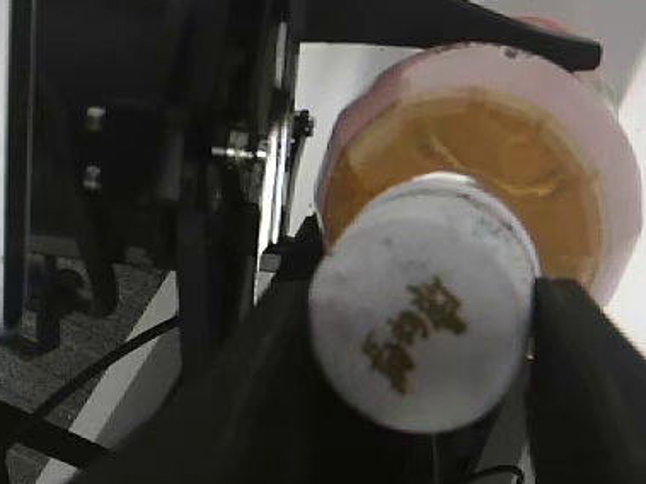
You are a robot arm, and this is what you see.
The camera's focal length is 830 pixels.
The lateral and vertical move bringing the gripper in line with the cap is 0.0 in left and 0.5 in up.
